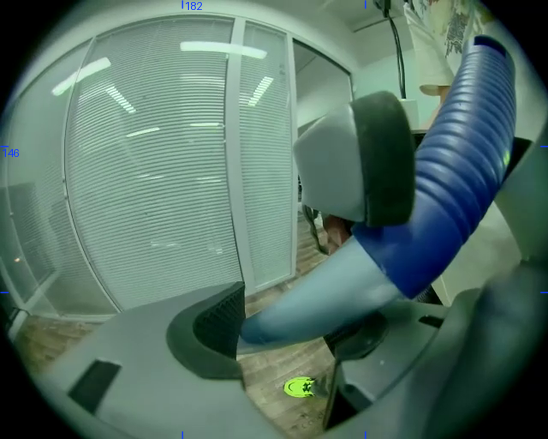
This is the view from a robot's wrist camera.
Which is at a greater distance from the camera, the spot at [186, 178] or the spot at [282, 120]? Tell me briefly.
Probably the spot at [282, 120].
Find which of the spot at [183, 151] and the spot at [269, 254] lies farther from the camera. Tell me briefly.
The spot at [269, 254] is the more distant one.
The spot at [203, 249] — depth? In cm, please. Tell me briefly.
Roughly 84.0 centimetres.
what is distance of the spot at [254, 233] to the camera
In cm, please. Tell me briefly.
It's about 99.7 centimetres away.
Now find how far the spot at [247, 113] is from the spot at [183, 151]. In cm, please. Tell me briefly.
About 47.8 centimetres, straight-line.
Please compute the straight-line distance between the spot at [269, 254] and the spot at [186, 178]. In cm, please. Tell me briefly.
Around 86.4 centimetres, point to point.
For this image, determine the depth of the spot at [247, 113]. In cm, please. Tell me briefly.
71.3 centimetres, roughly.
